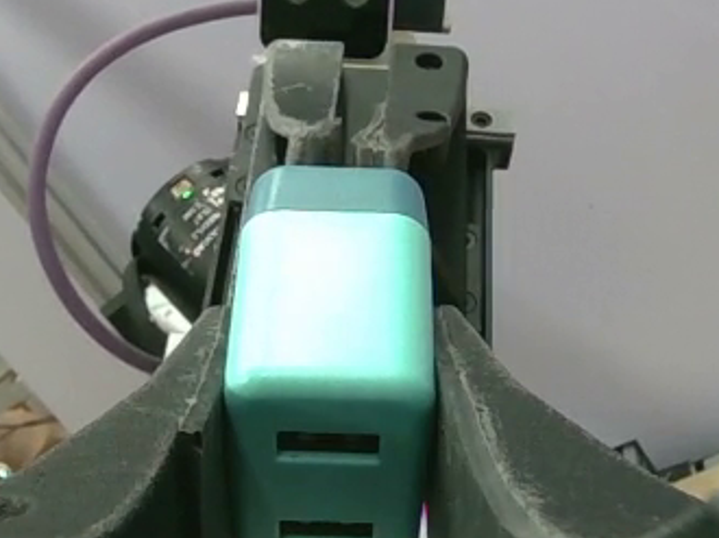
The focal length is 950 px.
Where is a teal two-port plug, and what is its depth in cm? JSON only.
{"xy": [327, 373], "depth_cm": 11.2}
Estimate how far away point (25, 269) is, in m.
1.024
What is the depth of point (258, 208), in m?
0.136
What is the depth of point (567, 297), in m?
0.761
